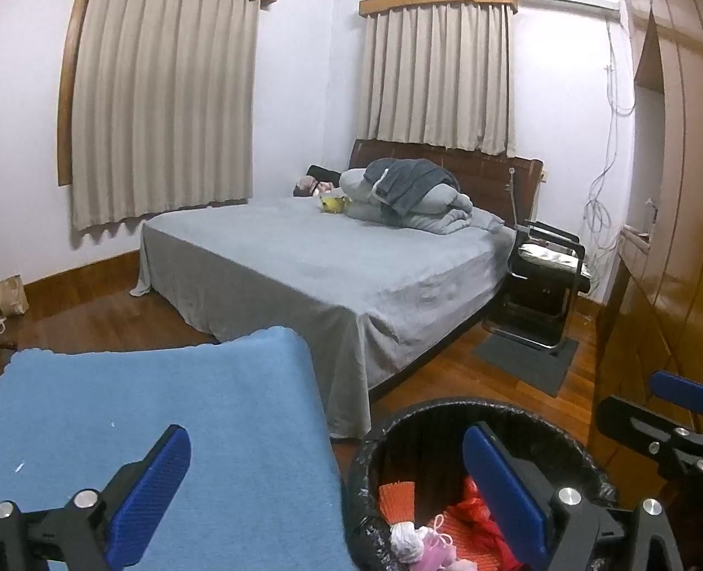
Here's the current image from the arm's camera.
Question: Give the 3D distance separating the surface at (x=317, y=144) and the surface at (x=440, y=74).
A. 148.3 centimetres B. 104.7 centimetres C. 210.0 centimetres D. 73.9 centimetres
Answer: A.

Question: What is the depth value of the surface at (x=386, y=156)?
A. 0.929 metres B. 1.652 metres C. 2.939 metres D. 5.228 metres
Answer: C.

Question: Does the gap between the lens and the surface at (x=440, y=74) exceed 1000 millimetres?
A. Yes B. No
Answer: A.

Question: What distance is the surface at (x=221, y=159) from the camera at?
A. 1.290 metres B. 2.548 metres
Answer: B.

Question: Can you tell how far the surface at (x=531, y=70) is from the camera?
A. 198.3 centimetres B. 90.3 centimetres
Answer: A.

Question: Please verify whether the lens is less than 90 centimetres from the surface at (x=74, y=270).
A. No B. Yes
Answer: A.

